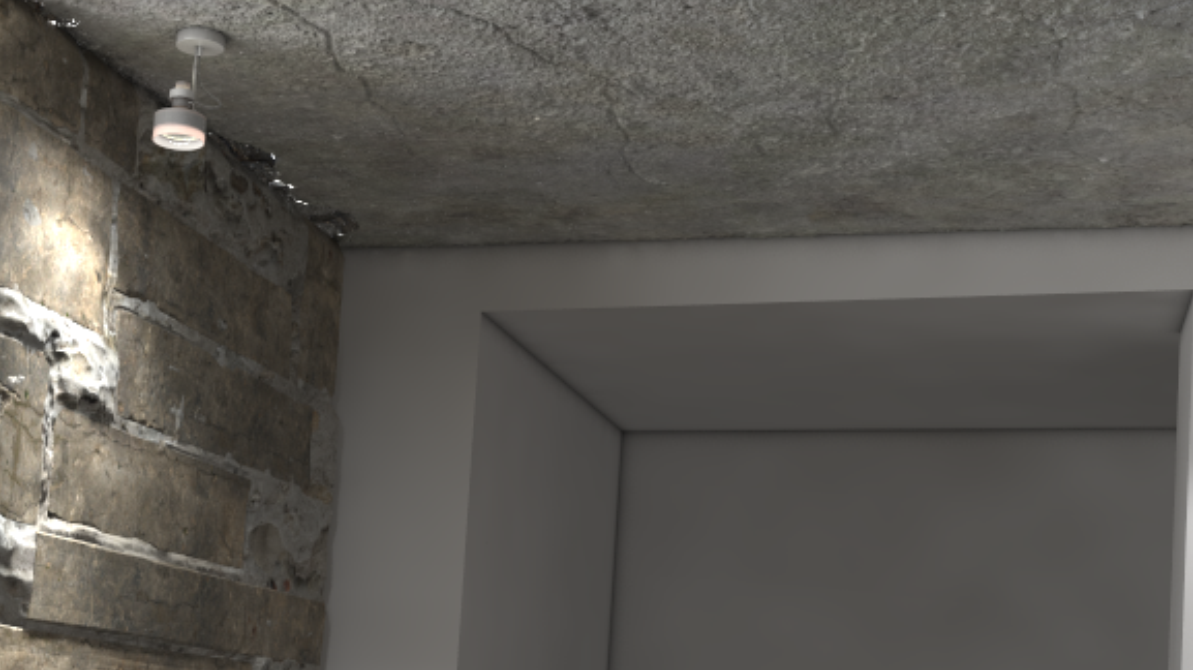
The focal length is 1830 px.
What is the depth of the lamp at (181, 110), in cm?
264.4
